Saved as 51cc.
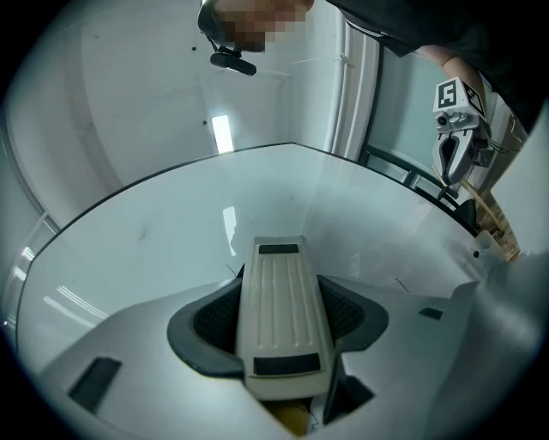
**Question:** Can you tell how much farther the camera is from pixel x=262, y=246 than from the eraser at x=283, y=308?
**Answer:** By about 3.3 cm.

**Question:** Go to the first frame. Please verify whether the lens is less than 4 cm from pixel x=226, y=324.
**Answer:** no

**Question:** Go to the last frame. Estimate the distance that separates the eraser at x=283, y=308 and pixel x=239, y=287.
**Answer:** They're about 3.8 cm apart.

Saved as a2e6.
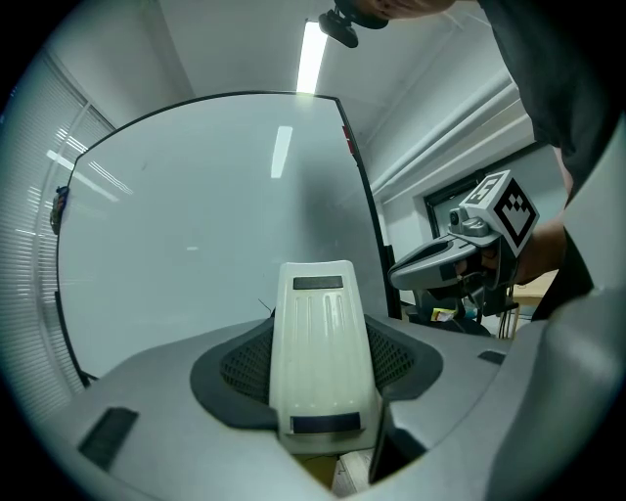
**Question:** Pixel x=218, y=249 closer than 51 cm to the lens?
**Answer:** yes

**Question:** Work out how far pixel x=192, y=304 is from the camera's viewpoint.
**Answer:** I'd say 22.1 cm.

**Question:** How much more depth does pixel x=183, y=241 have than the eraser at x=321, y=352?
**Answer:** It's 16.0 cm farther away.

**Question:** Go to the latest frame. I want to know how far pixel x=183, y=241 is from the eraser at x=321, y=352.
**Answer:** I'd say 31.4 cm.

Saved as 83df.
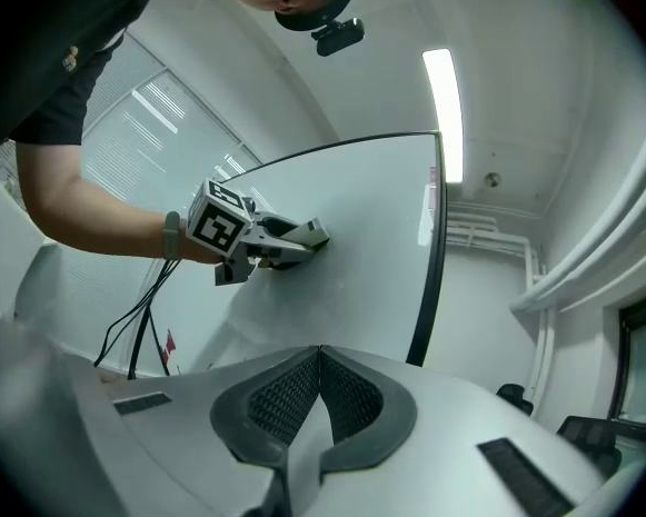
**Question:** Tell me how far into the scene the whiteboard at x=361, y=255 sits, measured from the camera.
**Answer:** Estimated at 24.9 cm.

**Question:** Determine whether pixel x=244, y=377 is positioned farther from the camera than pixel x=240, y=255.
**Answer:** no

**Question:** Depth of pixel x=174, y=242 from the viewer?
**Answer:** It's roughly 19.8 cm from the lens.

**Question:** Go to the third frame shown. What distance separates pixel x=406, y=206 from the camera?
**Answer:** Somewhere near 25.4 cm.

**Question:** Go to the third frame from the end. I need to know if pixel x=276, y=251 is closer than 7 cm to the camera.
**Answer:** no

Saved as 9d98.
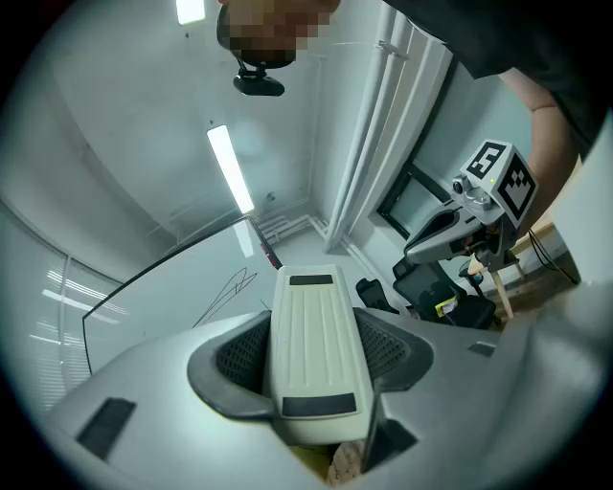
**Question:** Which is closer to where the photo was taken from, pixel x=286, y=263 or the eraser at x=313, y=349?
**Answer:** I'd say the eraser at x=313, y=349.

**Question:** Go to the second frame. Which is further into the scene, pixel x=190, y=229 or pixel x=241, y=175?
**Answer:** It would be pixel x=241, y=175.

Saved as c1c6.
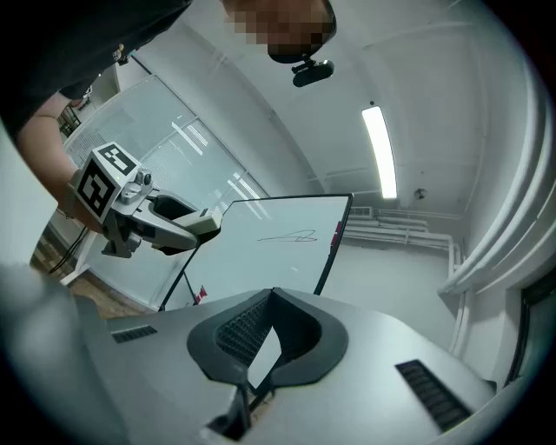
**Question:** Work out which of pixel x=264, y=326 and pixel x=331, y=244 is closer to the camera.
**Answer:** I'd say pixel x=264, y=326.

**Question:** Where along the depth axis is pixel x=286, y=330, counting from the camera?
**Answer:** Depth: 7.9 cm.

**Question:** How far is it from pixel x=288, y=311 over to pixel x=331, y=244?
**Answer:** Close to 45.6 cm.

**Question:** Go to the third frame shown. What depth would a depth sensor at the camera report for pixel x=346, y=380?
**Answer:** Pixel x=346, y=380 sits about 7.3 cm away.

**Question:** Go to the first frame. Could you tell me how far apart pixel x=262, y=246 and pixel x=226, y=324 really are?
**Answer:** Approximately 6.9 cm.

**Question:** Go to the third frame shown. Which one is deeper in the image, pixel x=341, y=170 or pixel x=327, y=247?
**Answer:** Pixel x=341, y=170 lies farther out.

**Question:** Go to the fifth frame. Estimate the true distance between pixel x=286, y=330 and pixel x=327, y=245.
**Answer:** Around 45.6 cm, point to point.

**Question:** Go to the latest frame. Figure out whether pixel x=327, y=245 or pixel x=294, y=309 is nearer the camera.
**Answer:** Going with pixel x=294, y=309.

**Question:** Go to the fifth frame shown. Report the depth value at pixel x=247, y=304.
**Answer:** Maybe 7.6 cm.

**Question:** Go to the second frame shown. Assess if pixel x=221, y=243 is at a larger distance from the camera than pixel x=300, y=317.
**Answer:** yes

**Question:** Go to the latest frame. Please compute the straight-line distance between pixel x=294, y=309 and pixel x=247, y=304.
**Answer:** About 3.1 cm, straight-line.

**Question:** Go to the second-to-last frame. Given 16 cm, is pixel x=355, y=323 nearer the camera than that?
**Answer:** yes

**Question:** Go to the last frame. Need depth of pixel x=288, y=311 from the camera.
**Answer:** Approximately 7.9 cm.

